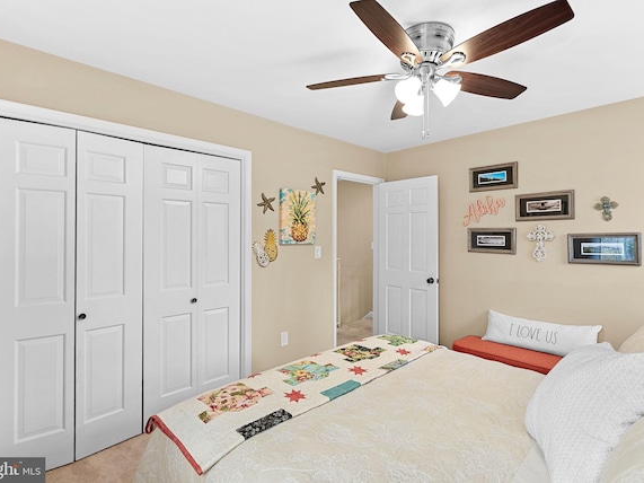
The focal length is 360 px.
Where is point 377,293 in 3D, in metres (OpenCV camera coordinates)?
(0.65, 0.62, 4.26)

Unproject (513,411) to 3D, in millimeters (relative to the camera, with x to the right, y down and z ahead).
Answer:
(815, 720, 1526)

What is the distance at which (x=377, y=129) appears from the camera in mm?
3483

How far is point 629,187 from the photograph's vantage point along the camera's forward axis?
8.92ft

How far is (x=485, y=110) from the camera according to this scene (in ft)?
9.73

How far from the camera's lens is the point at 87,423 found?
2.30 m

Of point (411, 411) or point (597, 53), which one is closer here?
point (411, 411)

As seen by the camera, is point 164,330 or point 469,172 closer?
point 164,330

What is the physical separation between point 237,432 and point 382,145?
134 inches

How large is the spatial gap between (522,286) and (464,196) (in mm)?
1026

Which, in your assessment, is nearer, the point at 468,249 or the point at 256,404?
the point at 256,404

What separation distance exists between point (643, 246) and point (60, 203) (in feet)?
13.1

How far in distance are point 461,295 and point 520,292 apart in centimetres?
56

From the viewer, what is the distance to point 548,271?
10.3 ft

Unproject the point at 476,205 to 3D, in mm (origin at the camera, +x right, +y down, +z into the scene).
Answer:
(1541, -354, 3584)

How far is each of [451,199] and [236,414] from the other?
308 cm

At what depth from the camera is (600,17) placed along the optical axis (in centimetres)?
170

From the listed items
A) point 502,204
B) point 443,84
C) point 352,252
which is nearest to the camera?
point 443,84

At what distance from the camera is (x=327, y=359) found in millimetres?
2197

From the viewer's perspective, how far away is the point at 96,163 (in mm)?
2337

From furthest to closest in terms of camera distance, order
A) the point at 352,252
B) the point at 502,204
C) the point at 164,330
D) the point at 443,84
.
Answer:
the point at 352,252 → the point at 502,204 → the point at 164,330 → the point at 443,84

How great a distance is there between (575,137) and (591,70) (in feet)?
2.78

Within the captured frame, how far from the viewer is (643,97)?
265 centimetres
